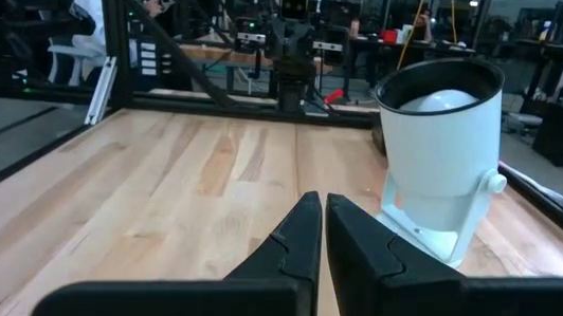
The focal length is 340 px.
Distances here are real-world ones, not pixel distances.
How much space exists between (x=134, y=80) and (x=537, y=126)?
382.7 centimetres

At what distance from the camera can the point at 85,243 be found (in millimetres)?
350

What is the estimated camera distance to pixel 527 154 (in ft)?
10.34

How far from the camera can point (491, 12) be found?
3.57 metres

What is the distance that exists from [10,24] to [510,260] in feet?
3.14

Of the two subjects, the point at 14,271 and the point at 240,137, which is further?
the point at 240,137

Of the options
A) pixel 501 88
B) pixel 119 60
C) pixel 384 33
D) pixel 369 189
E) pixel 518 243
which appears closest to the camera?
pixel 501 88

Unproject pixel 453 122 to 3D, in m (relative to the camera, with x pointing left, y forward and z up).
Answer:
(-0.137, 0.267, 0.029)

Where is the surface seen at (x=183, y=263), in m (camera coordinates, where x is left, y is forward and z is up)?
(0.093, 0.335, -0.101)

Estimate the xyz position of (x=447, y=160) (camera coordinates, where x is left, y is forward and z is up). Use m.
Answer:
(-0.142, 0.289, -0.002)

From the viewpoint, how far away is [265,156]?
58.1 centimetres

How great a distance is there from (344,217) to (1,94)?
3.041 feet

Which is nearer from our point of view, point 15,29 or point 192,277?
point 192,277

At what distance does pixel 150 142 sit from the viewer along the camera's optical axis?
599 millimetres

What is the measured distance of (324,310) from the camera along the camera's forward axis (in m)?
0.30

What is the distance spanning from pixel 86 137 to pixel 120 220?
0.27 m

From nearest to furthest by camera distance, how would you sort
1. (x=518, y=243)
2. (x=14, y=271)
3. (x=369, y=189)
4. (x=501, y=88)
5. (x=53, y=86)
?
(x=501, y=88) → (x=14, y=271) → (x=518, y=243) → (x=369, y=189) → (x=53, y=86)

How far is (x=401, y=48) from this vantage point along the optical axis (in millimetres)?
3365

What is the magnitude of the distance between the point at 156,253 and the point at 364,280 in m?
0.32

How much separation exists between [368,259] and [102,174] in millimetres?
491

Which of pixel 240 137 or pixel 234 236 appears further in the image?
pixel 240 137

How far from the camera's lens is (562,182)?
8.649ft

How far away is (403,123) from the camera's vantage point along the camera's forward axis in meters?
0.29
